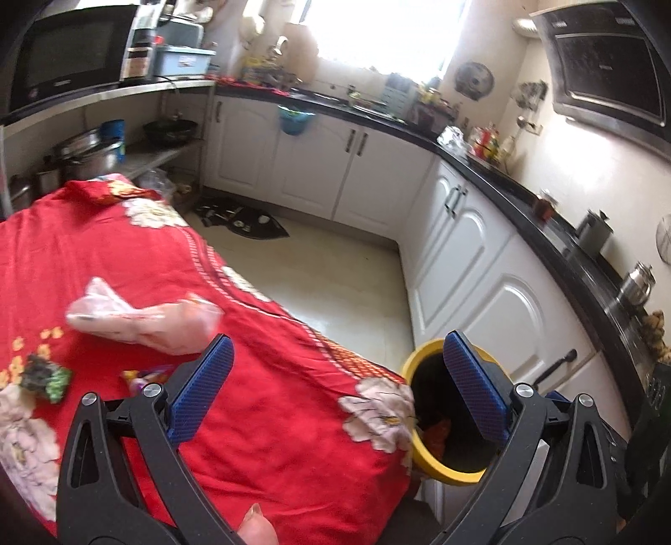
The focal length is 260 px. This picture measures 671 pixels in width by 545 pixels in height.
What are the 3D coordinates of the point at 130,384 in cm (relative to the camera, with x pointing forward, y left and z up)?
(15.6, 18.0, -10.3)

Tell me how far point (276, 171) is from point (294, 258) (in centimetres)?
51.2

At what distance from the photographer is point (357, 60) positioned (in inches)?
54.99

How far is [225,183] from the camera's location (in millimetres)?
1440

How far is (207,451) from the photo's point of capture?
161 mm

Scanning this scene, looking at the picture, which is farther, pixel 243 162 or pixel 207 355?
pixel 243 162

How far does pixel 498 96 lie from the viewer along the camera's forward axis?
132.4 centimetres

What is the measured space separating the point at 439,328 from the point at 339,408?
2.258 ft

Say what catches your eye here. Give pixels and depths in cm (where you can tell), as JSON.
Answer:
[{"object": "green wrapper", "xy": [43, 377]}, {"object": "crumpled clear plastic bag", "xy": [142, 318]}, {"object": "red floral cloth", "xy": [260, 419], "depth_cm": 20.3}]

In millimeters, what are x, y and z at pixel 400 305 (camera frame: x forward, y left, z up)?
(1283, -334, -196)

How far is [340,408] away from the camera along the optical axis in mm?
240

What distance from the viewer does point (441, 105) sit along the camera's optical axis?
1.41m

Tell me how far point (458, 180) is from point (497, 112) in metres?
1.18

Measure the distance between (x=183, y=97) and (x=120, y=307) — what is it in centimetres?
151.0

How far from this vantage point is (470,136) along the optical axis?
1.48 m

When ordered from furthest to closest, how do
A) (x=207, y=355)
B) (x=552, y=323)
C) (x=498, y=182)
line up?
(x=498, y=182)
(x=552, y=323)
(x=207, y=355)

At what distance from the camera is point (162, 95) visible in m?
1.03

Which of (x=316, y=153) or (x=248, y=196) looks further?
(x=248, y=196)
